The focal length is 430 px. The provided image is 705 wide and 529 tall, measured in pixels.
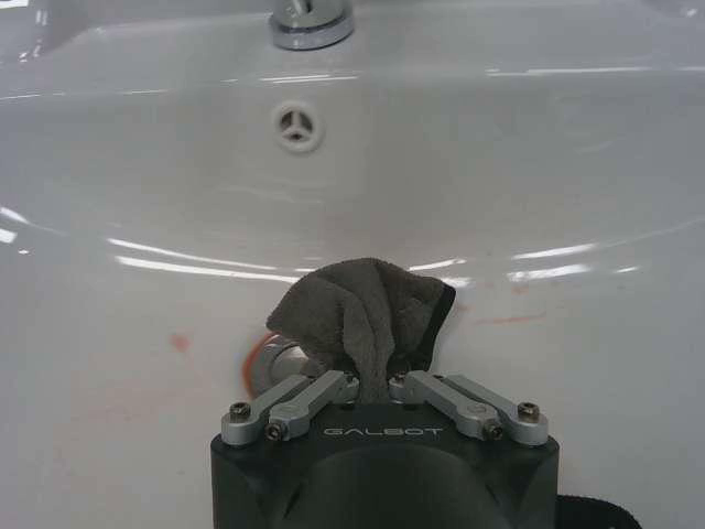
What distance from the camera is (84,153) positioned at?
254mm

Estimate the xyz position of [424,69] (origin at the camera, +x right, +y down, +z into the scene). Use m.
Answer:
(0.037, -0.095, 0.207)

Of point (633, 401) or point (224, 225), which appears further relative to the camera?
point (224, 225)

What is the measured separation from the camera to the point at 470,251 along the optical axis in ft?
0.803

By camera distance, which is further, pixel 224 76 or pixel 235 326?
pixel 235 326

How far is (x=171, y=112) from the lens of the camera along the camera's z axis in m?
0.234

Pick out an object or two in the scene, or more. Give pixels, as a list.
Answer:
- dark grey towel (365, 314)

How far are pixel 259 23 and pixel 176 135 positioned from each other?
0.287ft

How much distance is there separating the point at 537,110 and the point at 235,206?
0.556ft

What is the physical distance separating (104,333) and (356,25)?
0.239m

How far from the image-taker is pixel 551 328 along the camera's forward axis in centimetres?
23.1

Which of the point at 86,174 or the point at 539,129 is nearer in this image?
the point at 539,129

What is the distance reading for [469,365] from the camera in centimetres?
22.8

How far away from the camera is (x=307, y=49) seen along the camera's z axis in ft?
0.767

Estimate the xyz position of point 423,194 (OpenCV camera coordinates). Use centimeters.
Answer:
(4.1, -3.9, 23.1)

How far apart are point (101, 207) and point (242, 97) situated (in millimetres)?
122

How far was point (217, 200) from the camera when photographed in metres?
0.257

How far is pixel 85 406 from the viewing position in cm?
24.3
